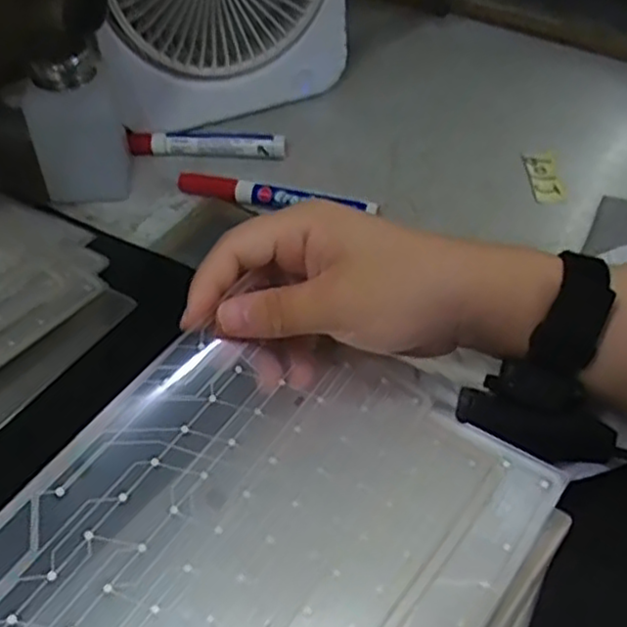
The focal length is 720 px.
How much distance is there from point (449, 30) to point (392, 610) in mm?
562

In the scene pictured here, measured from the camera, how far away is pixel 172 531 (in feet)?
0.94

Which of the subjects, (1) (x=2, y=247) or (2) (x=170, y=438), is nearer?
(2) (x=170, y=438)

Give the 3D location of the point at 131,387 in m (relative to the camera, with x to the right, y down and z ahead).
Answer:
(-0.076, 0.031, 0.303)

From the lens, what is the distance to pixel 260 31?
538 millimetres

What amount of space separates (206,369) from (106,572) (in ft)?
0.30

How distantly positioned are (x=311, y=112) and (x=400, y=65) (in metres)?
0.10

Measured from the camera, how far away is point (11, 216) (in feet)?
1.44

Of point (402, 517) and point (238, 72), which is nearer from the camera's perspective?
point (402, 517)

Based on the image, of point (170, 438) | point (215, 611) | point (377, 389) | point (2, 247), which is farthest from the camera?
point (2, 247)

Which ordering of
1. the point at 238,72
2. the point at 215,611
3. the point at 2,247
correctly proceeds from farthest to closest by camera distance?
the point at 238,72 > the point at 2,247 > the point at 215,611

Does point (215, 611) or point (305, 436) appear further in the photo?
point (305, 436)

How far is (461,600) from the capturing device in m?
0.28

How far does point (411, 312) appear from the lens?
0.31 meters

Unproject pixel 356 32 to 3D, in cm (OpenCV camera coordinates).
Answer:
(4.1, -26.6, 68.0)

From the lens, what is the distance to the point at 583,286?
31.7 centimetres

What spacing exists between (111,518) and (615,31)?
2.264 ft

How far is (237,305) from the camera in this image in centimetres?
32.2

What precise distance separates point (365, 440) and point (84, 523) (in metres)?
0.12

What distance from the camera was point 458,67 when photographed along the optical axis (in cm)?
61.7

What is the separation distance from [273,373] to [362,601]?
10.7 cm

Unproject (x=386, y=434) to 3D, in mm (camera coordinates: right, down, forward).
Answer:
(33, 55, 327)

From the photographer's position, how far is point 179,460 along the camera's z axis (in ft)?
0.99
